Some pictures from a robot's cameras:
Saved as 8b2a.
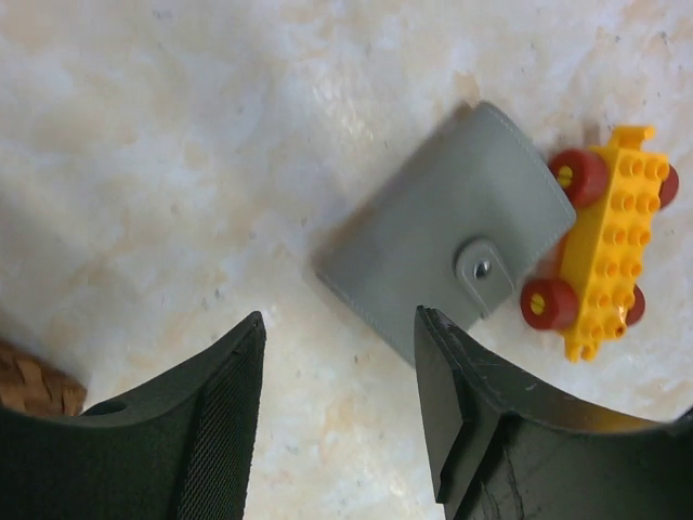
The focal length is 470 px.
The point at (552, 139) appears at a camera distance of 22.8 cm.
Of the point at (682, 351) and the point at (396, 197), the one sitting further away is the point at (682, 351).
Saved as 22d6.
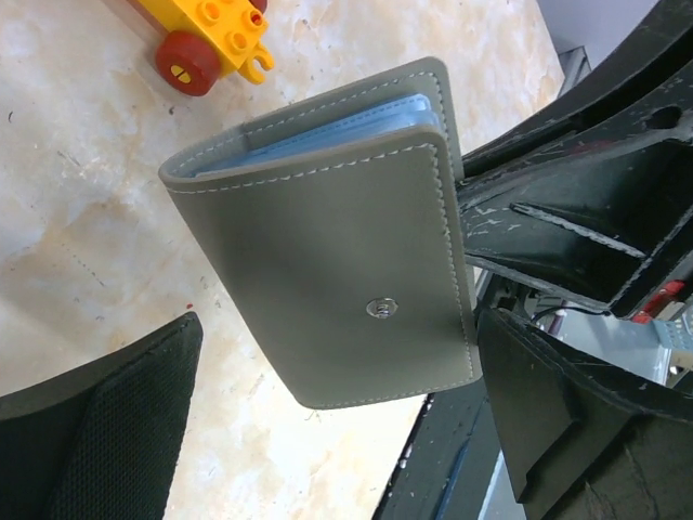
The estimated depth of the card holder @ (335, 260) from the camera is 12.4 cm.
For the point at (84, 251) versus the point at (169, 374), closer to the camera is the point at (169, 374).
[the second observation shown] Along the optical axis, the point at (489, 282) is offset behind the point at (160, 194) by 19.9 cm.
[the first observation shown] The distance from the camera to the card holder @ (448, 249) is 20.2 cm.
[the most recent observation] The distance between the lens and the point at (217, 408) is 23.4 cm.
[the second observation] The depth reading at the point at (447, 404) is 36.8 cm.
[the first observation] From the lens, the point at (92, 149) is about 16.5 cm away.
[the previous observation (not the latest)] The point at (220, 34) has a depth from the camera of 16.9 cm.
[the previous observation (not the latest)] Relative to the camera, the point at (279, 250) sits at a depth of 19.8 cm.
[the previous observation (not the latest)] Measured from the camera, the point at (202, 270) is 18.9 cm away.
